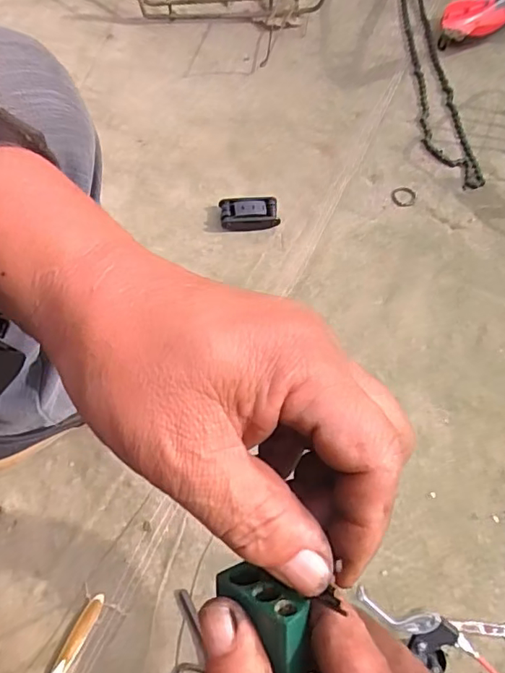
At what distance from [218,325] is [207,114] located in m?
0.778

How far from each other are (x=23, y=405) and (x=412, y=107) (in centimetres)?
72.5

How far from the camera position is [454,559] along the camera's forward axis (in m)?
0.619

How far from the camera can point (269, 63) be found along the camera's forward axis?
0.877 metres

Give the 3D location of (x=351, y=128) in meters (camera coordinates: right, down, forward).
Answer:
(0.158, -0.331, 0.832)

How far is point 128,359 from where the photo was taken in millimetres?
160

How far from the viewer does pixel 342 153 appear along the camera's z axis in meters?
0.817

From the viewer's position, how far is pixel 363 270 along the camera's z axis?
0.757 m

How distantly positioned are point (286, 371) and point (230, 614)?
82 mm

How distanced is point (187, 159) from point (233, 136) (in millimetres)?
83

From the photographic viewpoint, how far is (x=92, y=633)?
0.597 metres

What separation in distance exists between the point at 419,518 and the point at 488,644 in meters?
0.141

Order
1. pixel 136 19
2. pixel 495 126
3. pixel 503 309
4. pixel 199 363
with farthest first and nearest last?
pixel 136 19 > pixel 495 126 > pixel 503 309 > pixel 199 363

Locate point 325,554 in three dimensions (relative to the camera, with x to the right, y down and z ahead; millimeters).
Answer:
(23, 67, 166)

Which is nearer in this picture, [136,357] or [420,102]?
[136,357]

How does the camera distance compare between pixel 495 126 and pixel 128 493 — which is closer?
pixel 128 493

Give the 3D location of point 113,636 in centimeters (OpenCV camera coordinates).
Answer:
(-15.0, 32.4, 59.7)

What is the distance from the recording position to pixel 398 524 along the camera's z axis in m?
0.636

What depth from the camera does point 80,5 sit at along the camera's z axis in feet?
3.224

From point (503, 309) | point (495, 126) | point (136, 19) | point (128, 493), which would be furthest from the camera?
point (136, 19)

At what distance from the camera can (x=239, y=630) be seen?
0.565 feet

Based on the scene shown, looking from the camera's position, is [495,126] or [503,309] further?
[495,126]

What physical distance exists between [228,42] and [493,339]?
0.648 m
